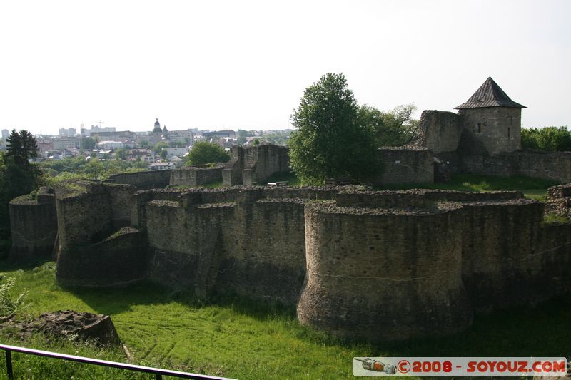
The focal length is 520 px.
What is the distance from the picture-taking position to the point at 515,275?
634 inches

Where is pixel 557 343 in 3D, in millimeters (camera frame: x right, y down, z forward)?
(7108, 4035, 13578)

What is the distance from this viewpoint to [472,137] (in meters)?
28.4

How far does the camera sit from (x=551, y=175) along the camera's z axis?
2488cm

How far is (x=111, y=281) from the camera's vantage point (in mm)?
21812

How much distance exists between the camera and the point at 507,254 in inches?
630

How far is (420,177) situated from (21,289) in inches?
742

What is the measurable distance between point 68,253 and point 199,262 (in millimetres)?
6892

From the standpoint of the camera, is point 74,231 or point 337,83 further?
point 337,83

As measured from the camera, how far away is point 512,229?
1591 centimetres

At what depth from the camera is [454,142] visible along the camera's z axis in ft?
93.8

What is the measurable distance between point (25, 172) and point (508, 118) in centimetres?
3119

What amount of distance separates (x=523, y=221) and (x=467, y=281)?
2.53m

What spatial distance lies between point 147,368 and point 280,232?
36.7 ft

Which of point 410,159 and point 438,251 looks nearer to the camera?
point 438,251

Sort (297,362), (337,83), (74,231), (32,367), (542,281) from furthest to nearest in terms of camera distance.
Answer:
(337,83) > (74,231) > (542,281) > (297,362) > (32,367)

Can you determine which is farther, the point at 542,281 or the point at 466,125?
the point at 466,125

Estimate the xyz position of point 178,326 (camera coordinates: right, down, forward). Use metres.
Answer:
(-3.47, 4.46, 16.89)

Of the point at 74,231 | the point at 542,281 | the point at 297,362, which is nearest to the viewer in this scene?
the point at 297,362

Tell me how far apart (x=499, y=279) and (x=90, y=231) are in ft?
58.0

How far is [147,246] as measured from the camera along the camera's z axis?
22844 mm

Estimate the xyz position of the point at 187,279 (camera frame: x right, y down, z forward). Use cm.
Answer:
(-385, 353, 2034)

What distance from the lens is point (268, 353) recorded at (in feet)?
46.7
